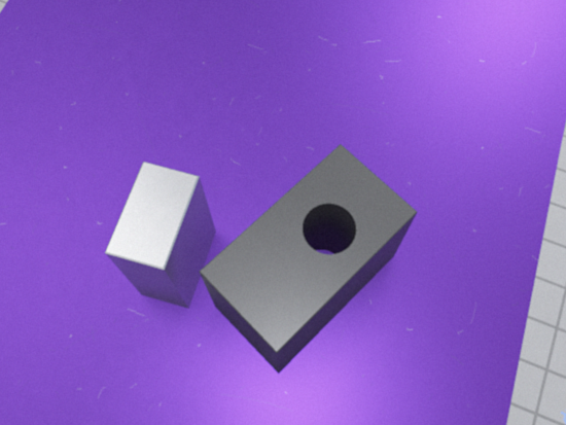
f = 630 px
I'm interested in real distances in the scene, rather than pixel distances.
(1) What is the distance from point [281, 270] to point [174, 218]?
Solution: 5.7 cm
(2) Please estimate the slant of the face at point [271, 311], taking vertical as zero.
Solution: 90 deg
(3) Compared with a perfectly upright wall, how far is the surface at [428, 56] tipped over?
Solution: 90 deg
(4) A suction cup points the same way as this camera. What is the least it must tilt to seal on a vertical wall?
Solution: 69 deg
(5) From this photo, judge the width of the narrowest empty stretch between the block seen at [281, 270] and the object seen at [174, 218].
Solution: 1.4 cm
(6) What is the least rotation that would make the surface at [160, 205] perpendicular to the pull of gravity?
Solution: 0 deg
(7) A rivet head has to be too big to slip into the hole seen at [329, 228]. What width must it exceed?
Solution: 2.7 cm
